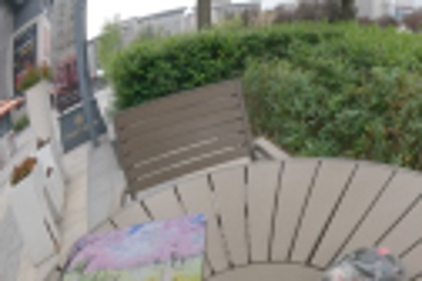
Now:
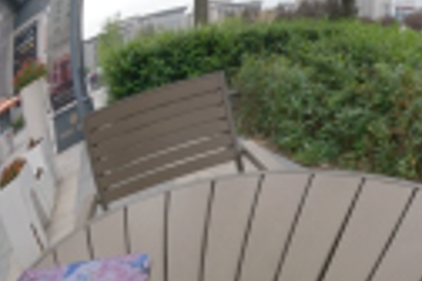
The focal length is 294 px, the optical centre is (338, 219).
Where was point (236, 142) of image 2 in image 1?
[250, 139]
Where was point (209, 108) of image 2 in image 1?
[227, 111]
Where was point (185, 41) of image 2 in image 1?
[191, 45]
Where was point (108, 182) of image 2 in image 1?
[136, 174]
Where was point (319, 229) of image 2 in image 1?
[326, 195]
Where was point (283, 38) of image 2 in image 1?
[283, 42]
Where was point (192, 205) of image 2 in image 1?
[232, 183]
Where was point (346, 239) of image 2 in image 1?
[344, 201]
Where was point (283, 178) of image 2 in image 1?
[298, 163]
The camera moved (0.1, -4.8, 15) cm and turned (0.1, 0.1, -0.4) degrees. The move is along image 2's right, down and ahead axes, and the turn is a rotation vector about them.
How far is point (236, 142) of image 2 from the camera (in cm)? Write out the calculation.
Same point in image 1: (250, 139)
Lens distortion: too large to triangulate
Depth by eye ≈ 87.4 cm
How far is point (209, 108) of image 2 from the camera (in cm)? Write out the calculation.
Same point in image 1: (227, 111)
Lens distortion: too large to triangulate
Depth by eye ≈ 80.7 cm
